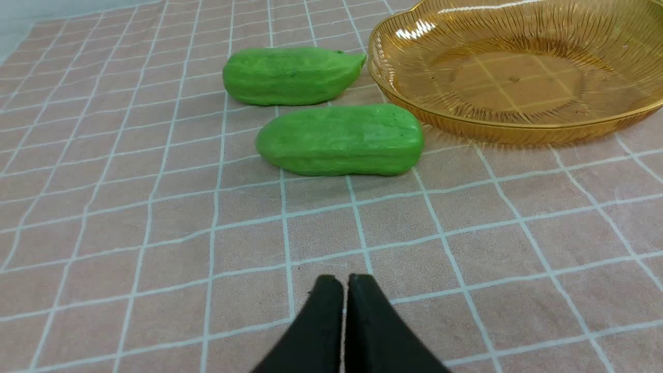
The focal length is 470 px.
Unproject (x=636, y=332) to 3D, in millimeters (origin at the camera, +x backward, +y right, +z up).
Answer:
(-227, 147, -68)

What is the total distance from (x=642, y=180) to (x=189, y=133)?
33.8 cm

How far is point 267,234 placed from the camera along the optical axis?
0.30 meters

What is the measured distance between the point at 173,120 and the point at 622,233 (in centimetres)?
35.3

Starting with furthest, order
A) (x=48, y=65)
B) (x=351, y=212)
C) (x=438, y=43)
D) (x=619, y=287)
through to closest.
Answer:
(x=48, y=65) > (x=438, y=43) > (x=351, y=212) > (x=619, y=287)

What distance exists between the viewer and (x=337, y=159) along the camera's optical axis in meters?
0.31

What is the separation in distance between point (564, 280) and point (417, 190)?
0.341 ft

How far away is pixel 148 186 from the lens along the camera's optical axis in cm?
35.2

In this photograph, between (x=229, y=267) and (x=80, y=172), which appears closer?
(x=229, y=267)

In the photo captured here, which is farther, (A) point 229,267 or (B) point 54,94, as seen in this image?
(B) point 54,94

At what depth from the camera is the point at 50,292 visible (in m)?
0.28

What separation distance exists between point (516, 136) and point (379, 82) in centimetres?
11.2

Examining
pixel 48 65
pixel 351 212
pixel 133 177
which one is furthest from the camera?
pixel 48 65

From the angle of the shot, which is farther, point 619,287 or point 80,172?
point 80,172

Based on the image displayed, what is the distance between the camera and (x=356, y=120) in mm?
311

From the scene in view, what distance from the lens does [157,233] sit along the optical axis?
313mm

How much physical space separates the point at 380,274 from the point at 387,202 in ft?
0.20

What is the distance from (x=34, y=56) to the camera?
560 mm

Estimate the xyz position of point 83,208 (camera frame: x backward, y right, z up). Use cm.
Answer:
(-34.1, -18.2, -1.2)

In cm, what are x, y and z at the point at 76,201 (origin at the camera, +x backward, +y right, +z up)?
(-34.8, -19.0, -0.7)

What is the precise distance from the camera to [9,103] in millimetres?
479

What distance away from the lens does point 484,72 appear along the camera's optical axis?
42.0cm

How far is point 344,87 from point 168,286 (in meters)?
0.22
